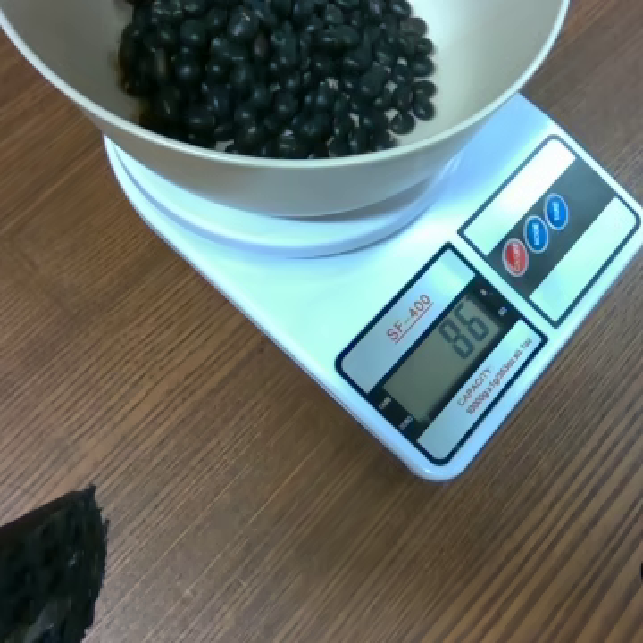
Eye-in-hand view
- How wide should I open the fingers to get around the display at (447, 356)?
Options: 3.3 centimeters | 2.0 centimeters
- 2.0 centimeters
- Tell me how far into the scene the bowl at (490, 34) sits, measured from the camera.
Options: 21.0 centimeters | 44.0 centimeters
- 21.0 centimeters
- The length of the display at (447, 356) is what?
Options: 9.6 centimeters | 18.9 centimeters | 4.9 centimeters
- 4.9 centimeters
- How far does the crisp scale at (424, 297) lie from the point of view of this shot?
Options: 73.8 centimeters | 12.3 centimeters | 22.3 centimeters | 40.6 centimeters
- 22.3 centimeters
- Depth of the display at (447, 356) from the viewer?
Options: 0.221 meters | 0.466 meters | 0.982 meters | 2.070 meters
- 0.221 meters
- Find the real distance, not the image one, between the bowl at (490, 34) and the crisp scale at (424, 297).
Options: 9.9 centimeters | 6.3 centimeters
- 9.9 centimeters
